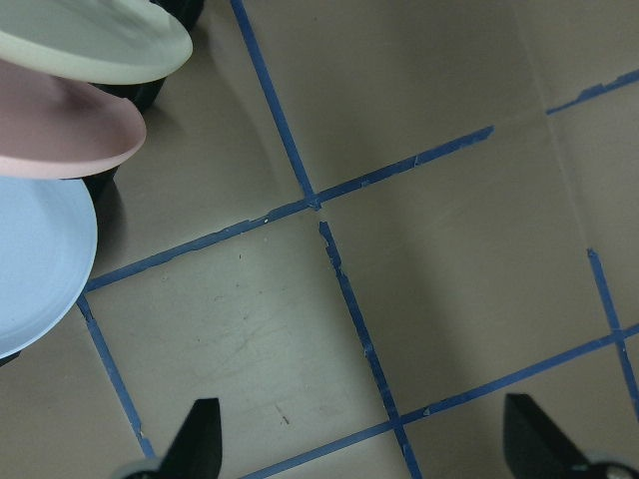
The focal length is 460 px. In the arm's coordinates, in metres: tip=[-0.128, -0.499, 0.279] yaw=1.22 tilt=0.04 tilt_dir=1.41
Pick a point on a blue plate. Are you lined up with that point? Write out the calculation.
Blue plate: pixel (40, 259)
Where the gripper would land: (324, 271)
Gap right in the picture ≈ -0.261 m
Gap up in the picture ≈ 0.016 m
Picture right, in the arm's axes = (cos(yaw), sin(yaw)) = (cos(1.22), sin(1.22)) = (0.344, 0.939)
Picture up, in the arm's axes = (-sin(yaw), cos(yaw)) = (-0.939, 0.344)
Move = gap right × picture right + gap up × picture up = -0.261 × (0.344, 0.939) + 0.016 × (-0.939, 0.344) = (-0.105, -0.240) m
Target = tip + move = (-0.128, -0.499) + (-0.105, -0.240) = (-0.233, -0.739) m
Length of the move = √((-0.105)² + (-0.240)²) = 0.262 m
Lined up (within 0.02 m)? 0.262 ≥ 0.02, so no
